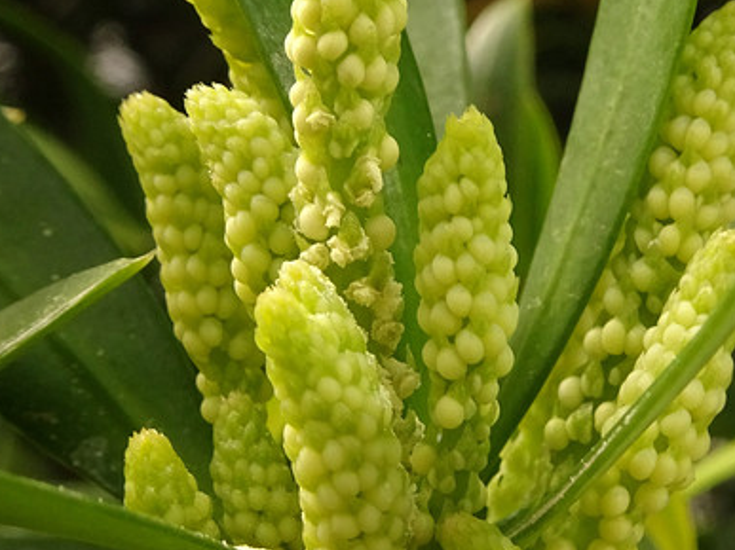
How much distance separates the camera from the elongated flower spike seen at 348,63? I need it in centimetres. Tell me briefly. Along the camera's viewing axis, the elongated flower spike seen at 348,63 is 10 cm out.
